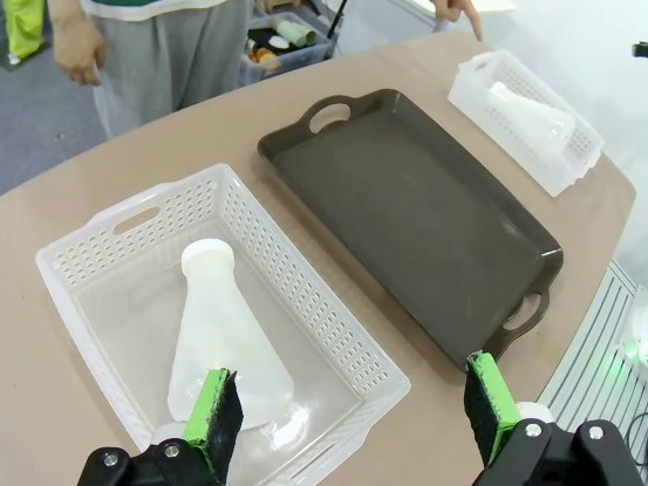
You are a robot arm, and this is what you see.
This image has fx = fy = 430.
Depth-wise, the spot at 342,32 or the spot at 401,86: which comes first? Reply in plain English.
It's the spot at 401,86.
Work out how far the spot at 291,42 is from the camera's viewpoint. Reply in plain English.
Estimated at 206.9 cm.
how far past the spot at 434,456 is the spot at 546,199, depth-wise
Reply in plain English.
It's 26.8 cm deeper.
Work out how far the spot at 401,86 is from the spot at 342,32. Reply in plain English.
approx 156.5 cm
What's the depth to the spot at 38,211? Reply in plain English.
That's 41.4 cm.
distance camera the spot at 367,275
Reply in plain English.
It's about 48.7 cm away.
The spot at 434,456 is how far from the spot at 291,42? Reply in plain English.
Estimated: 212.9 cm.
